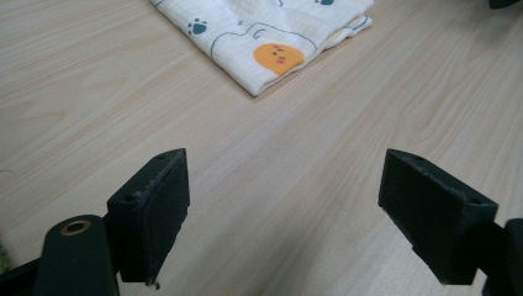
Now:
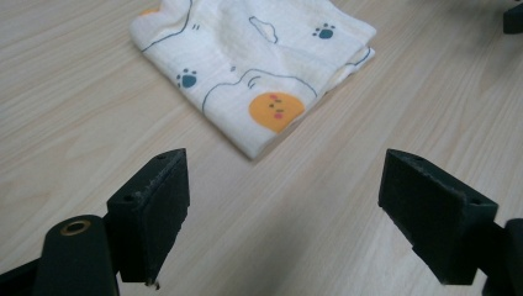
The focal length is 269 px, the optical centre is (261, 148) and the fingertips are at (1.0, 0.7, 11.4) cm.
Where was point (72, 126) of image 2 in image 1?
[88, 61]
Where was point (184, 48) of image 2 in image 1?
[196, 3]
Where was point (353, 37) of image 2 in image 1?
[352, 4]
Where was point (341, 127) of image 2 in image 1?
[337, 78]
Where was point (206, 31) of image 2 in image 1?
out of view
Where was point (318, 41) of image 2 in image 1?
[320, 6]
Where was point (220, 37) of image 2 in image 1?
out of view
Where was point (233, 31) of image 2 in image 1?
out of view
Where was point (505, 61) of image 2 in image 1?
[494, 35]
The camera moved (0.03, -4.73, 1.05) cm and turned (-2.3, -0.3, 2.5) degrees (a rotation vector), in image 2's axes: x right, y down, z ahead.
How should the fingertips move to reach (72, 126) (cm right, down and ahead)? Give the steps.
Match in image 1: (88, 61)
Lens distortion: small
With the camera's turn undone = (88, 61) rotated by (2.3, 0.3, -2.5) degrees = (84, 57)
Parallax in y = 57 - 126 = -69 px
Pixels from centre = 57 - 148 = -91 px
Depth = (focal length * move down - pixels from centre * move ahead) / parallax = (269 * (-4.73) - (-91) * 1.05) / (-69) = (-1272.37 - (-95.55)) / (-69) = -1176.82 / (-69) = 17.1 cm
Right of the camera ≈ -12.2 cm
Down from the camera ≈ -1.4 cm
From the fingertips = (right, down, depth) - fingertips = (-12.2, -1.4, 17.1) - (1.0, 0.7, 11.4) = (-13.2, -2.1, 5.7) cm
Between the fingers? no
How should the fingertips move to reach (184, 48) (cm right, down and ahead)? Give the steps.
Match in image 1: (196, 3)
Lens distortion: small
With the camera's turn undone = (196, 3) rotated by (2.3, 0.3, -2.5) degrees = (189, -8)
Parallax in y = -8 - 48 = -56 px
Pixels from centre = -8 - 148 = -156 px
Depth = (focal length * move down - pixels from centre * move ahead) / parallax = (269 * (-4.73) - (-156) * 1.05) / (-56) = (-1272.37 - (-163.8)) / (-56) = -1108.57 / (-56) = 19.8 cm
Right of the camera = (x - centre x) * depth / focal length = (184 - 261) * 19.8 / 269 = -5.7 cm
Down from the camera = (y - centre y) * depth / focal length = (48 - 148) * 19.8 / 269 = -7.4 cm
From the fingertips = (right, down, depth) - fingertips = (-5.7, -7.4, 19.8) - (1.0, 0.7, 11.4) = (-6.7, -8.1, 8.4) cm
Between the fingers? no
